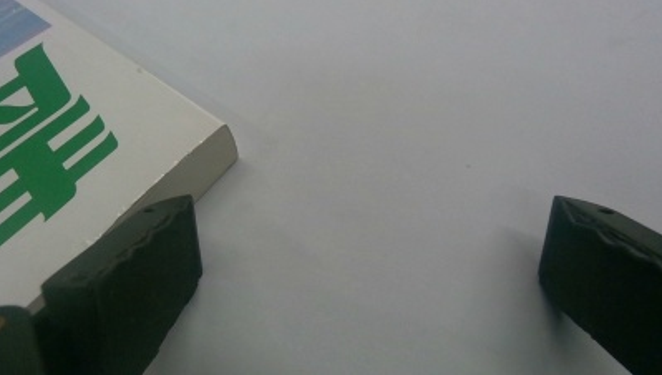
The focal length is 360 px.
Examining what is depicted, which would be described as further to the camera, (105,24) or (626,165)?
(105,24)

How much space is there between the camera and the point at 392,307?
0.09 m

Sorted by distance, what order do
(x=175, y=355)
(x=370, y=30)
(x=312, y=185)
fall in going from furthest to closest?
(x=370, y=30) > (x=312, y=185) > (x=175, y=355)

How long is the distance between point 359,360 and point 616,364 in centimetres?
6.2

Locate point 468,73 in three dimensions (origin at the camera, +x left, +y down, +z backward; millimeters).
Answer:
(-50, -41, -128)

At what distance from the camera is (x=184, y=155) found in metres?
0.09

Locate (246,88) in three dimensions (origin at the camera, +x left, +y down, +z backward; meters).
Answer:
(0.029, -0.034, -0.126)

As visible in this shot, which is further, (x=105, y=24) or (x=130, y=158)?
(x=105, y=24)

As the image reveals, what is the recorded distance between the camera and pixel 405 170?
0.11 meters

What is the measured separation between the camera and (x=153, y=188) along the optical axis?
88 millimetres

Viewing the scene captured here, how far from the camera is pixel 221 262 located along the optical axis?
0.325 feet

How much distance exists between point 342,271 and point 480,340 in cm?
3.8

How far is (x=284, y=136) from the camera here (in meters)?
0.12

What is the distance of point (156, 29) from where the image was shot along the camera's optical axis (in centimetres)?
14.0

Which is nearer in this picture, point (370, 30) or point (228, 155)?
point (228, 155)

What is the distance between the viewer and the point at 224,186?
10.9 cm

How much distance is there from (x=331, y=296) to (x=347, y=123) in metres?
0.06

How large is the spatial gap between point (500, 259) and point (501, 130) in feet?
0.14

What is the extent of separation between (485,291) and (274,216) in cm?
6.1

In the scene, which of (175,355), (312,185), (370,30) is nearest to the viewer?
(175,355)

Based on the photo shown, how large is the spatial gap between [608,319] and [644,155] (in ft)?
0.24

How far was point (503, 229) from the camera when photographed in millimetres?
102

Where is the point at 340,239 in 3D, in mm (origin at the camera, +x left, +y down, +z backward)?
(-3, 15, -101)
